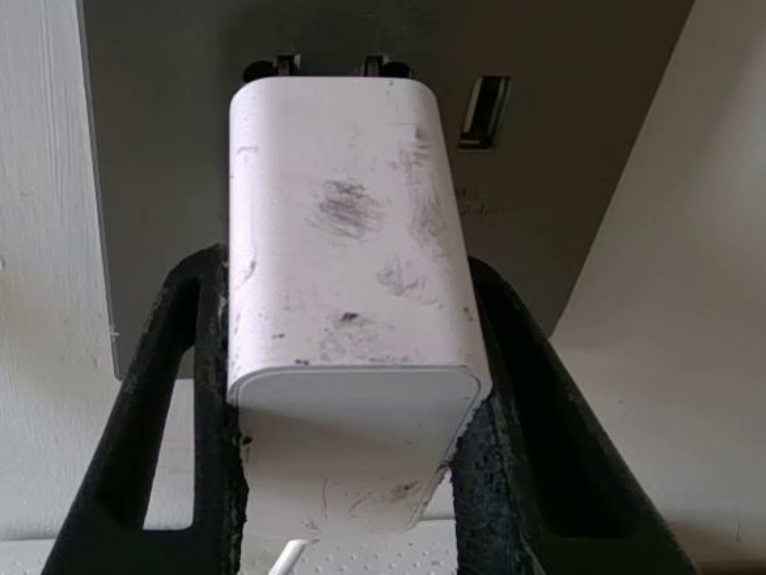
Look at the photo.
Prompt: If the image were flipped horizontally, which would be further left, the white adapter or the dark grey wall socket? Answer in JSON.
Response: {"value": "the dark grey wall socket"}

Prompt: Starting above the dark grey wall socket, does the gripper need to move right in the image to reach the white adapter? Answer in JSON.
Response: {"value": "no"}

